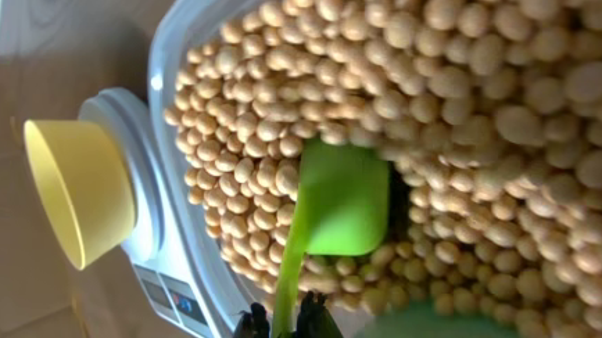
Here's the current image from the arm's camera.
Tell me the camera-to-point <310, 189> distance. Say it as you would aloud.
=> one hundred eighteen millimetres
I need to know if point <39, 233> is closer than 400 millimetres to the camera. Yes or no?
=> no
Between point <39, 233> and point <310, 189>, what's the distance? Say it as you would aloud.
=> one thousand seventy-nine millimetres
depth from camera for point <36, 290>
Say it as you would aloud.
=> nine hundred eighty-six millimetres
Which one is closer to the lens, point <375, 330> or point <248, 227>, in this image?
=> point <375, 330>
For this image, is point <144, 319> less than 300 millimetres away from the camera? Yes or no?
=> no
